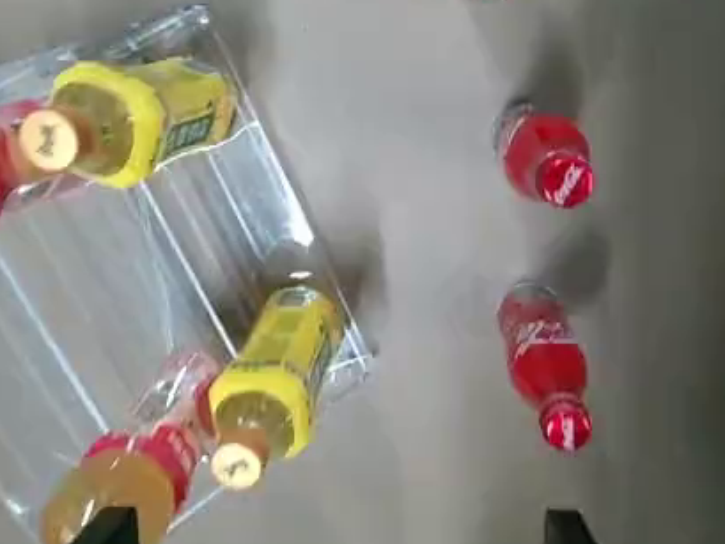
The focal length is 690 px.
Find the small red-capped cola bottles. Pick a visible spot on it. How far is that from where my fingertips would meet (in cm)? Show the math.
Where the fingertips would meet: at (346, 520), depth ~ 15.6 cm
Small red-capped cola bottles: at (543, 351), depth ~ 45.3 cm
Ahead = object depth - fingertip depth = 45.3 - 15.6 = 29.7 cm
Right of the fingertips ~ 11.4 cm
Down from the fingertips ~ -1.5 cm
Distance = sqrt(ahead**2 + right**2 + down**2) = sqrt(29.7**2 + 11.4**2 + (-1.5)**2) = 31.8 cm
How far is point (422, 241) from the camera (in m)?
0.556
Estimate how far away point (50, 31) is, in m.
0.522
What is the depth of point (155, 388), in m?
0.468
